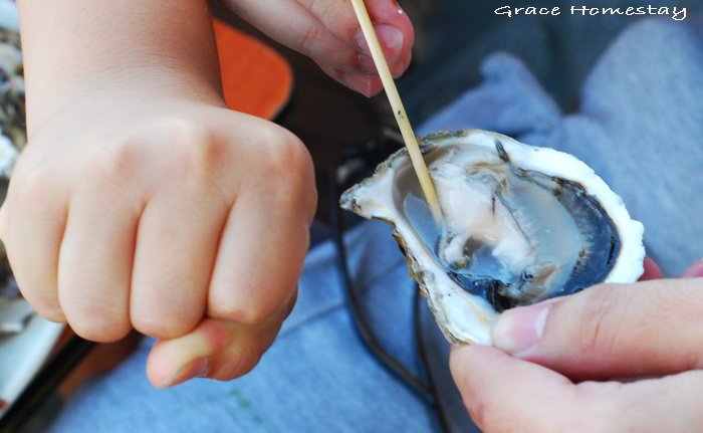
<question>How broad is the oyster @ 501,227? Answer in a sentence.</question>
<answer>A gripper closing on the oyster @ 501,227 needs an opening of about 0.055 metres.</answer>
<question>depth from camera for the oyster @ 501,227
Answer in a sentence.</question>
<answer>The oyster @ 501,227 lies at roughly 0.274 metres from the camera.</answer>
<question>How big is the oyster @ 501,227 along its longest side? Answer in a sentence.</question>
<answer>The object referred to as the oyster @ 501,227 is roughly 0.082 metres long.</answer>
